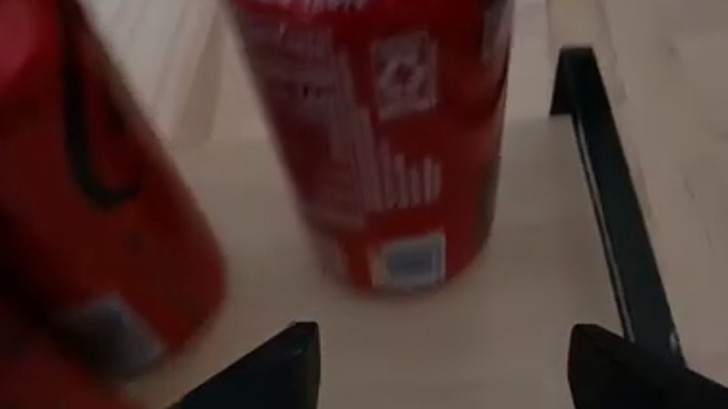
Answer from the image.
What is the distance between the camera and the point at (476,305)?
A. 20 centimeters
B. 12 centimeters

A. 20 centimeters

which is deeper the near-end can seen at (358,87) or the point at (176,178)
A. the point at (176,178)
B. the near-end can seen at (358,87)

A. the point at (176,178)

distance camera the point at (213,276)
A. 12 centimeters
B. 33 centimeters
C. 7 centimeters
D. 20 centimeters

D. 20 centimeters

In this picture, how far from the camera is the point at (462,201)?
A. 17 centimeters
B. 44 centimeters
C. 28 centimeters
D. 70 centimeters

A. 17 centimeters

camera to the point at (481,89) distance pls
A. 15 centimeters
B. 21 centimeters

A. 15 centimeters

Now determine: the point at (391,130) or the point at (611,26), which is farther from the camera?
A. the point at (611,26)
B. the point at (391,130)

A. the point at (611,26)

